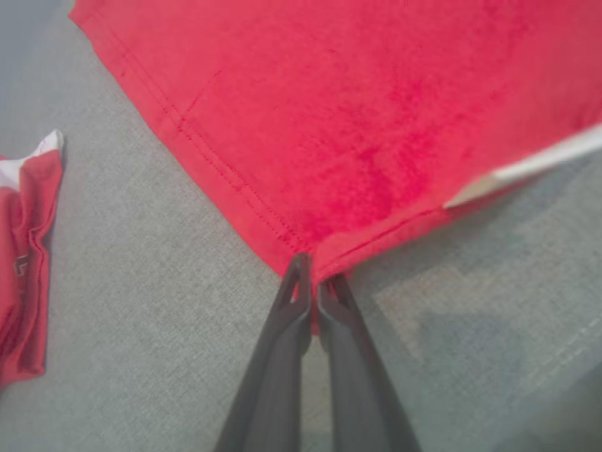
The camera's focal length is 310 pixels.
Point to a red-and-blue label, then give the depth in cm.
I can't spot any red-and-blue label.
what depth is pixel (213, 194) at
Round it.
Approximately 15 cm
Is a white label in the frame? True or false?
True
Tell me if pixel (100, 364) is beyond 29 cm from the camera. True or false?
False
